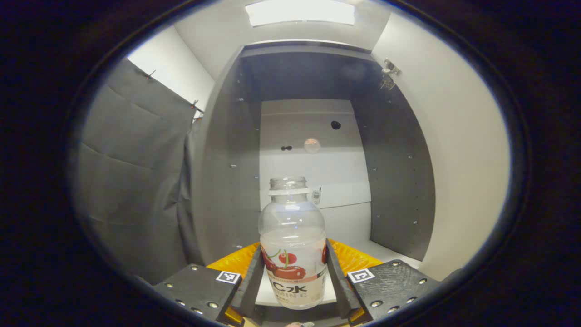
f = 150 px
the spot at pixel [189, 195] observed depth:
77.6cm.
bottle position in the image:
[293, 245]
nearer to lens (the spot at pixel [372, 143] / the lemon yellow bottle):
Not found.
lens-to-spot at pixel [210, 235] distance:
14.7cm.
